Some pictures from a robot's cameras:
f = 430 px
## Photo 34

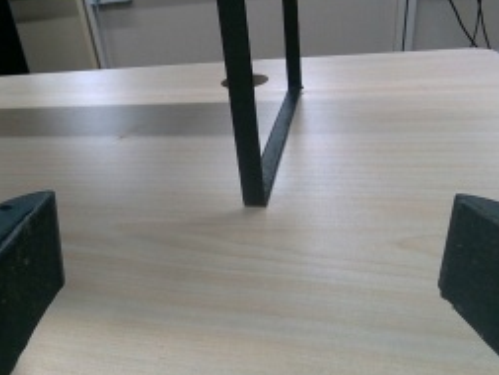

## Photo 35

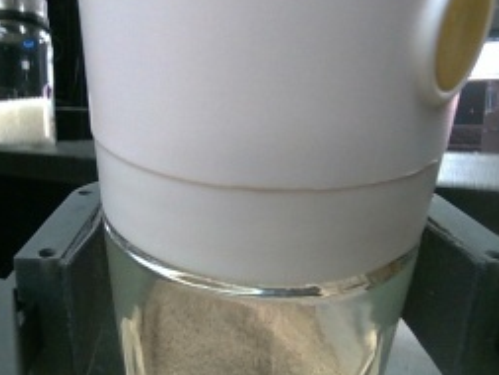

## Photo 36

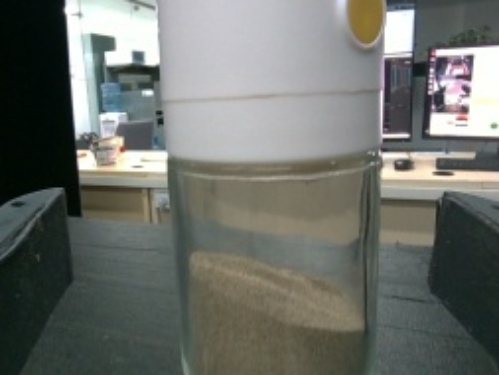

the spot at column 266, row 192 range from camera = 105 millimeters.
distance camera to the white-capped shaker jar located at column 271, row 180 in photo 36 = 104 millimeters.
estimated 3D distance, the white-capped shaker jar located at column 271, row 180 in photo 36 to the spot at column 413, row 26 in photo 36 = 3722 millimeters.
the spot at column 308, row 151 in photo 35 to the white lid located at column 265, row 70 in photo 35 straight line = 12 millimeters.
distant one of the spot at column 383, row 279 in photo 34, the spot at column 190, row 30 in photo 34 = The spot at column 190, row 30 in photo 34.
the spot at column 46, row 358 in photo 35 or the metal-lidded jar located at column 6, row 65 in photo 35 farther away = The metal-lidded jar located at column 6, row 65 in photo 35.
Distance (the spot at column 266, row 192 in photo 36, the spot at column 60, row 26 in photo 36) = 1310 millimeters.
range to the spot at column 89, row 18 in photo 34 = 1574 millimeters.
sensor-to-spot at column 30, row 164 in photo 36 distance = 1295 millimeters.
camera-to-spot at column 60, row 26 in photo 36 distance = 1193 millimeters.
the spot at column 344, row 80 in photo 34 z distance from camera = 490 millimeters.
